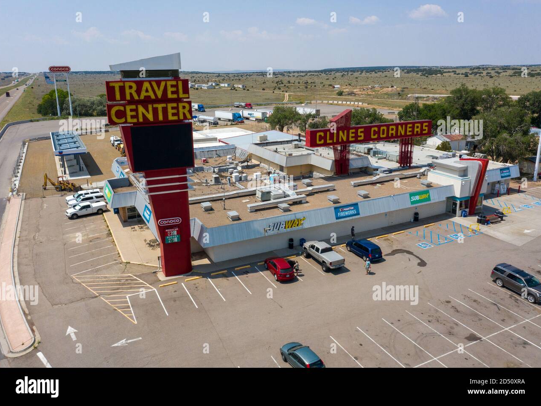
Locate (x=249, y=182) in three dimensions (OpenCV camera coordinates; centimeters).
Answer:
(-228, -226, 4275)

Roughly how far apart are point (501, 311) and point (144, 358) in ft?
72.5

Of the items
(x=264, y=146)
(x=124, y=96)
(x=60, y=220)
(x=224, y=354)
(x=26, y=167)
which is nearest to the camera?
(x=224, y=354)

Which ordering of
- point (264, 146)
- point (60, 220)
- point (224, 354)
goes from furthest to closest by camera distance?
point (264, 146), point (60, 220), point (224, 354)

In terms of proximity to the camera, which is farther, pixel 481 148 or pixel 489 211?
pixel 481 148

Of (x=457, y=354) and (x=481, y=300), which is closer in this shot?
(x=457, y=354)

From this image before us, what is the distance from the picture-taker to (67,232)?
38.6 metres

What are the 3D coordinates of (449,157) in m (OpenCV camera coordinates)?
(22.47, -5.71, 48.76)

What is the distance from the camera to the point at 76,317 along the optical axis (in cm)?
2459

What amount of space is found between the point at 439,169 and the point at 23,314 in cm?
4067

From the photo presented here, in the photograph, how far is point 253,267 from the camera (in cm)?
3091

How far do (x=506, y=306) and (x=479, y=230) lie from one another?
13.8m

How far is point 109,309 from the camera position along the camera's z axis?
83.4ft

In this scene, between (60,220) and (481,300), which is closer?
(481,300)

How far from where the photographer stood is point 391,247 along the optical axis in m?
34.4

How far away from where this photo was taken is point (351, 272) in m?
30.3

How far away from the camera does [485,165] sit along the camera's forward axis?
40.2 meters

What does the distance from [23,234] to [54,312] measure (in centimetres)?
1686

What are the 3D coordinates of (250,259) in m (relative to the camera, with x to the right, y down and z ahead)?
(-1.65, 4.65, 32.19)

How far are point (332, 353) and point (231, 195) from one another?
20197mm

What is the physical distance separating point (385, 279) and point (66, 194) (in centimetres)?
4281

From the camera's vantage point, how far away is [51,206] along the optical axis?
46770 mm

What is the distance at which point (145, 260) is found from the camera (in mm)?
32277
